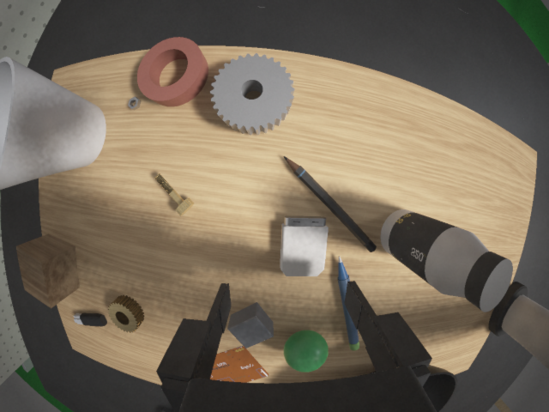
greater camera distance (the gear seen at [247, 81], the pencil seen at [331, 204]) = The pencil
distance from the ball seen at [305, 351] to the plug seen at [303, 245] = 0.088 m
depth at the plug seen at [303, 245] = 0.170 m
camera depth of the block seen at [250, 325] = 0.168 m
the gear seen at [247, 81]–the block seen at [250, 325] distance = 0.180 m
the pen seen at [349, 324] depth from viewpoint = 0.186 m
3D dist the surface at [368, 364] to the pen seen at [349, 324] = 0.087 m
